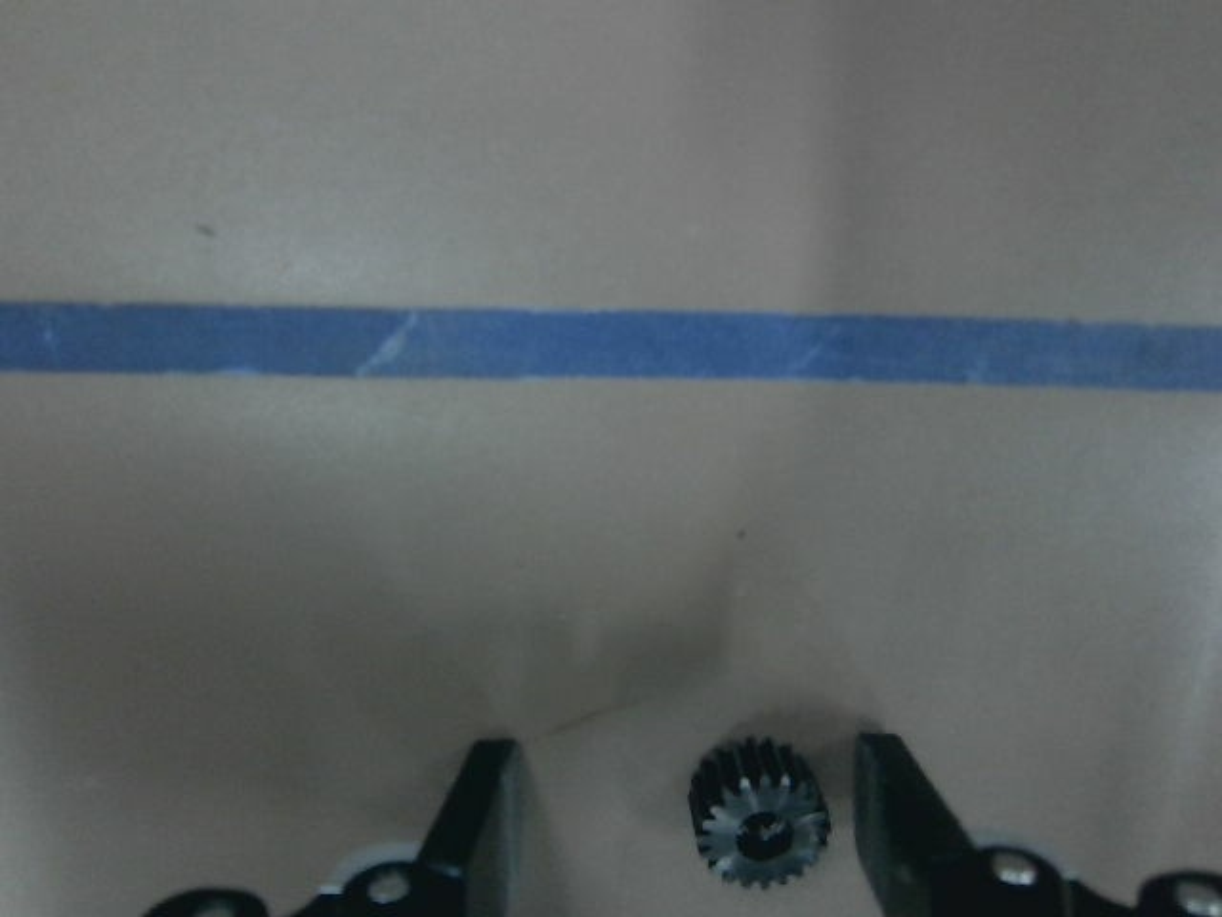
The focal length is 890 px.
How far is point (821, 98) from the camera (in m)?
0.12
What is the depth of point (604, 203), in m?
0.12
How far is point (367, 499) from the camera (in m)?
0.14
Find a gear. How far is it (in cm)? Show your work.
Pixel: (760, 820)
Edges: (697, 834), (820, 792)
Size in the image = √((820 - 697)² + (834 - 792)²) = 130 px
True size ≈ 2.1 cm
Depth = focal length × true size / size in the image = 890 × 2.1 / 130 = 14.4 cm
